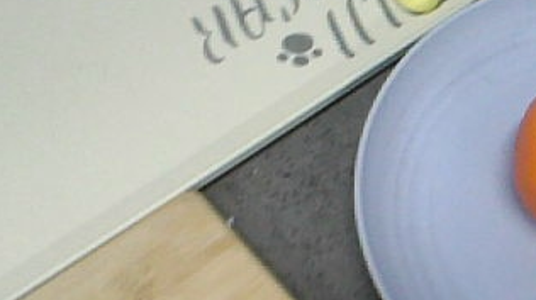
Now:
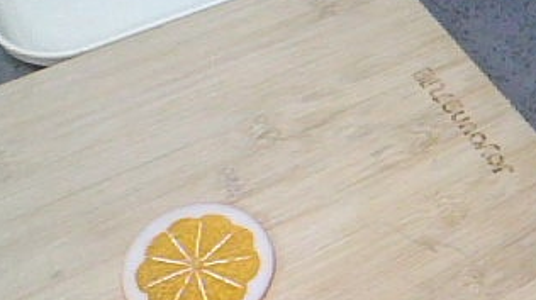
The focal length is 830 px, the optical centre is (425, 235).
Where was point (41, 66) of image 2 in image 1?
out of view
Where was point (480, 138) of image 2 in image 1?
out of view
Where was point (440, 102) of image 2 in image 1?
out of view
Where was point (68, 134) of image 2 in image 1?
out of view
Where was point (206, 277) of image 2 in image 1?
out of view
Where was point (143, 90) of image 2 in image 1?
out of view
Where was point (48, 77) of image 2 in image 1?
out of view
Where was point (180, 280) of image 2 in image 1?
out of view
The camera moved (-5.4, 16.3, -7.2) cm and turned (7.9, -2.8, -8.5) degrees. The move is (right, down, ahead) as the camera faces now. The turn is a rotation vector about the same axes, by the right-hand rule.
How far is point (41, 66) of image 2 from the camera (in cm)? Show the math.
Match in image 1: out of view, so can't triangulate
Depth by eye ≈ 39.4 cm
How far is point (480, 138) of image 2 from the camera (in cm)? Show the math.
Match in image 1: out of view, so can't triangulate
Depth by eye ≈ 36.7 cm
